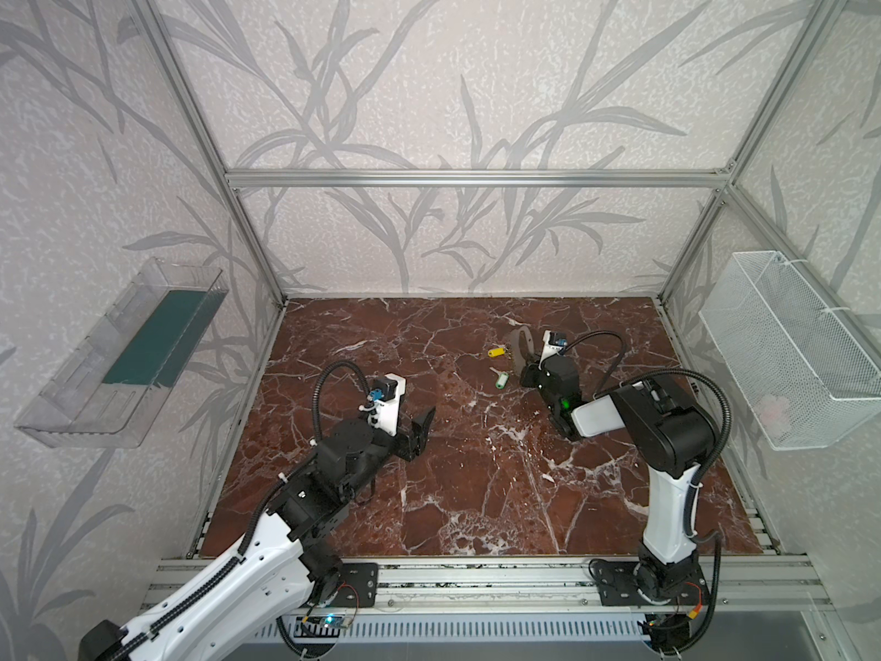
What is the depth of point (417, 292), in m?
1.274
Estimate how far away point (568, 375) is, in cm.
79.3
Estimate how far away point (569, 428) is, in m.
0.790
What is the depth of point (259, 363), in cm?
113.8
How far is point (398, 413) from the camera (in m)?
0.639
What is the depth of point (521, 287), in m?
1.271
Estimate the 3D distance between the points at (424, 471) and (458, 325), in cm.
43.5
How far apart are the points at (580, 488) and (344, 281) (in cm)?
86.3
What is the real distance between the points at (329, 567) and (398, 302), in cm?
74.6
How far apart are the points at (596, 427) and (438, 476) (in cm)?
36.6
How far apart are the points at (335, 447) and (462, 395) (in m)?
0.516
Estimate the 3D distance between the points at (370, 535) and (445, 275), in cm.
72.7
